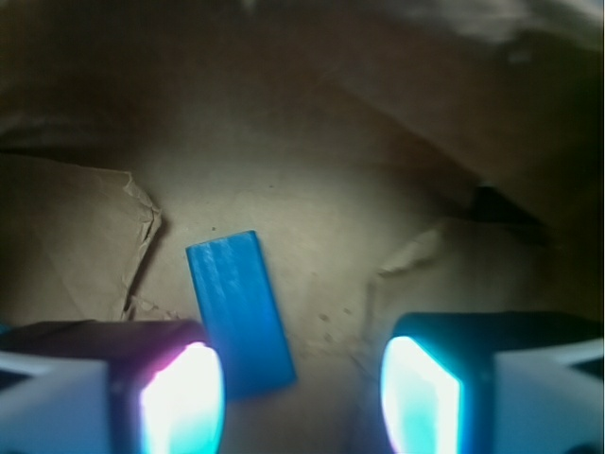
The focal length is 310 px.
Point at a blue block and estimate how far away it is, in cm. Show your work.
Pixel: (240, 316)
Opposite edges: (219, 240), (262, 393)
Apparent size = sqrt((262 - 219)^2 + (393 - 240)^2) = 159 px
True size ≈ 6.1 cm
Depth = focal length * true size / apparent size = 310 * 6.1 / 159 = 11.9 cm
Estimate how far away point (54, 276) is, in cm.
12.9
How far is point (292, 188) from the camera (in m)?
0.144
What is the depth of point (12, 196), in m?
0.135
